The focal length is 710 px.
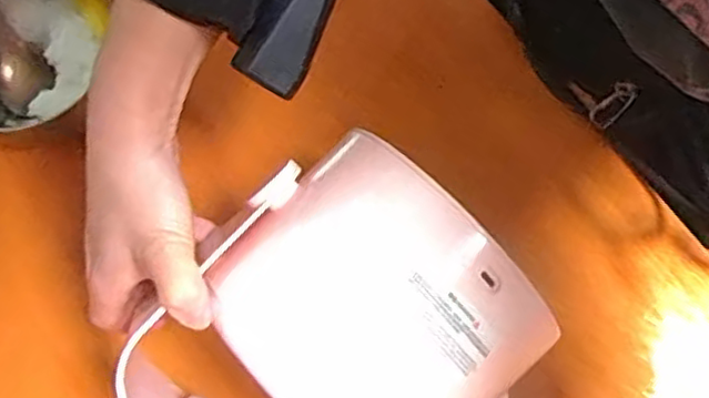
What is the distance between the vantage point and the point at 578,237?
0.465 metres

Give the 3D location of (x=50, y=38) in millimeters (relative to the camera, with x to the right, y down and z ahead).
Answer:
(-203, -108, 503)

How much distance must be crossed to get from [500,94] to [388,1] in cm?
10.5

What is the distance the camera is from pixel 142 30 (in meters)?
0.323

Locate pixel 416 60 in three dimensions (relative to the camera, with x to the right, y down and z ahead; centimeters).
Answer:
(4.5, -9.8, 50.8)

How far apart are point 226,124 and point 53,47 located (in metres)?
0.124

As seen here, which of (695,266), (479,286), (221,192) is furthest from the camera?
(221,192)

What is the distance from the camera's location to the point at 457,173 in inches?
19.14

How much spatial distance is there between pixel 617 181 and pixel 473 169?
9.7cm

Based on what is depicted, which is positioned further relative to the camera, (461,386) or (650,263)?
(650,263)

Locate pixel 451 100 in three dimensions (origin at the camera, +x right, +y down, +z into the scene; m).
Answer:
(0.068, -0.069, 0.496)

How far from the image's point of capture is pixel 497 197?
0.478 m

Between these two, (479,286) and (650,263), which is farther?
(650,263)

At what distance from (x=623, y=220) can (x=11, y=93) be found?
1.357ft

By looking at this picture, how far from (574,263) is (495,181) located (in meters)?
0.076

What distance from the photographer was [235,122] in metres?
0.502

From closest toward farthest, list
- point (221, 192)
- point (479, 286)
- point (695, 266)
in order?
point (479, 286), point (695, 266), point (221, 192)

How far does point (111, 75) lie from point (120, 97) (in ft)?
0.035

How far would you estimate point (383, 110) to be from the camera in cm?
50.5

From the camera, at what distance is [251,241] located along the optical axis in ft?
1.160

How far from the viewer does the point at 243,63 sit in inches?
13.34

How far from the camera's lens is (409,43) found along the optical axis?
512 millimetres

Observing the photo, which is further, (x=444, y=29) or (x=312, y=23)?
(x=444, y=29)
